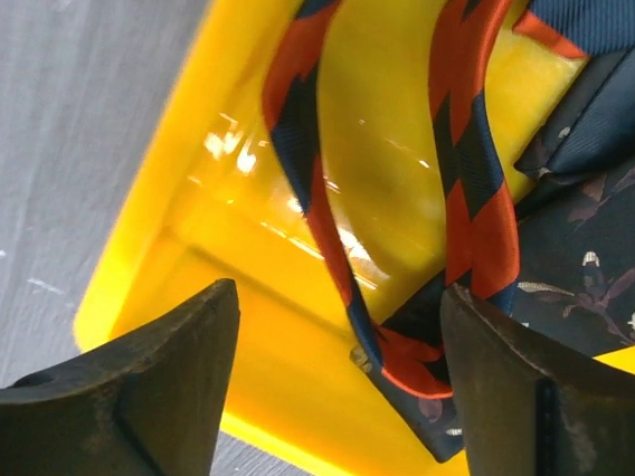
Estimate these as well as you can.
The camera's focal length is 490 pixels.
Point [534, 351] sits 88mm from the camera.
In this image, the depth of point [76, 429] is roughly 63mm.
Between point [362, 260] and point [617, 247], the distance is 90mm.
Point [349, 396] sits 195mm from the camera.
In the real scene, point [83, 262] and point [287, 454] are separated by 131mm, point to point.
